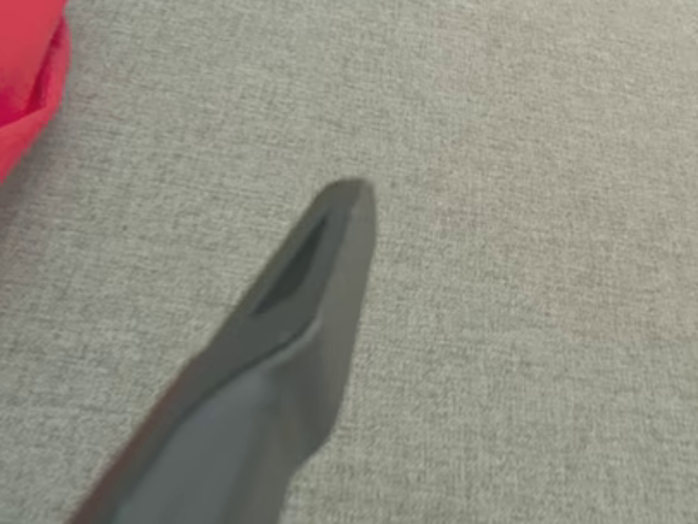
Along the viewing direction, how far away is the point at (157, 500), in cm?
Measured from the camera, the point at (157, 500) is 6.9 cm away.
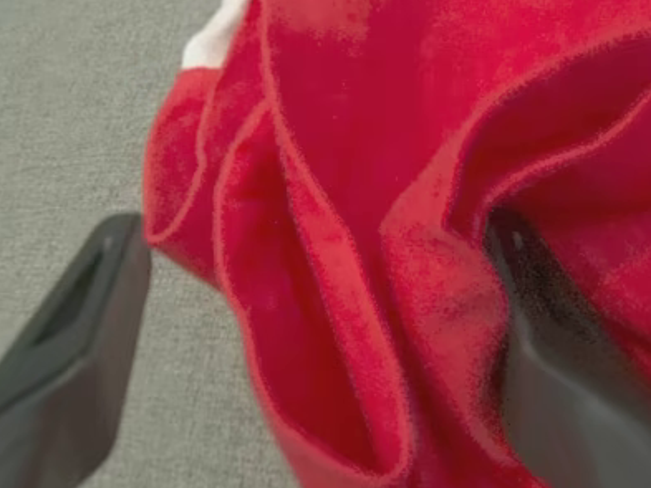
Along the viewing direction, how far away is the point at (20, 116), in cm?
Measured from the camera, the point at (20, 116) is 27.8 cm away.
